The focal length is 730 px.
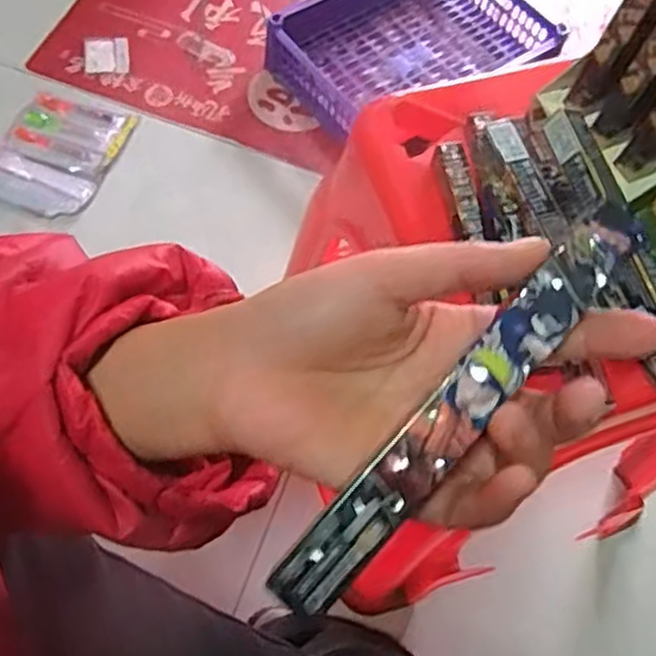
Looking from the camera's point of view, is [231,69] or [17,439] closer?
[17,439]

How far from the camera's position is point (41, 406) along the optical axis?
0.853 ft

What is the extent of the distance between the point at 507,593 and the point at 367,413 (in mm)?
756

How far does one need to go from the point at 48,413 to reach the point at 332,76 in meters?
1.06

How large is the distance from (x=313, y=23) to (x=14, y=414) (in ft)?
3.62

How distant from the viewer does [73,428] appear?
0.26 meters

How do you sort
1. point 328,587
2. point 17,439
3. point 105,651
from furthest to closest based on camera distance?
point 105,651 > point 17,439 > point 328,587

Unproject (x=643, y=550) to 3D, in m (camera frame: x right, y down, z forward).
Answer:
(0.374, 0.264, 0.904)

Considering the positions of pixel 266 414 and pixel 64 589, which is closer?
pixel 266 414

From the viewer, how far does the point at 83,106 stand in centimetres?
115.1

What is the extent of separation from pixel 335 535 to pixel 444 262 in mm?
91

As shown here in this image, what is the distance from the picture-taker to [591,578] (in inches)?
35.36

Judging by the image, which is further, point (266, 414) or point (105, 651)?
point (105, 651)

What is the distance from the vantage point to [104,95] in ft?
3.85

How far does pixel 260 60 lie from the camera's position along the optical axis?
1241 mm

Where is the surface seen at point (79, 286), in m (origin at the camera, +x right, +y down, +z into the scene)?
(-0.098, -0.017, 0.279)

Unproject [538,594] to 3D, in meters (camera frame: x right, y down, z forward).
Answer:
(0.250, 0.318, 0.904)

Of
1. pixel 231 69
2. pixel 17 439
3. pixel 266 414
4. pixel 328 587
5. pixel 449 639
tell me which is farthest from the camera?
pixel 231 69

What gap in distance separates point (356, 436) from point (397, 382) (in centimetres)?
2.5

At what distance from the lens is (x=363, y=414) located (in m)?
0.25

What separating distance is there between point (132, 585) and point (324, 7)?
1044 millimetres

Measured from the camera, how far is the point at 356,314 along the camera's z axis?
0.24 metres

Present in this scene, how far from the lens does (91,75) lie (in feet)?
3.86
